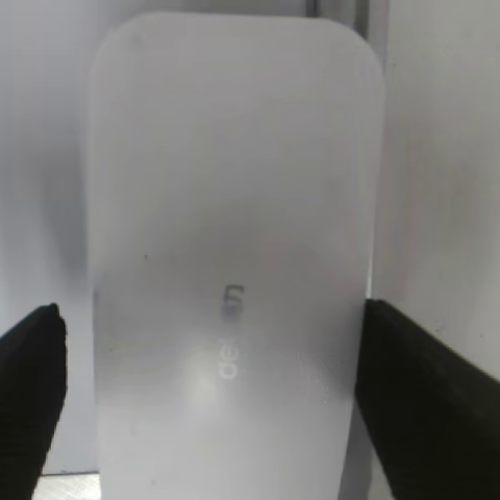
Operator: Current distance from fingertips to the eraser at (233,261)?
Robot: 0.021 m
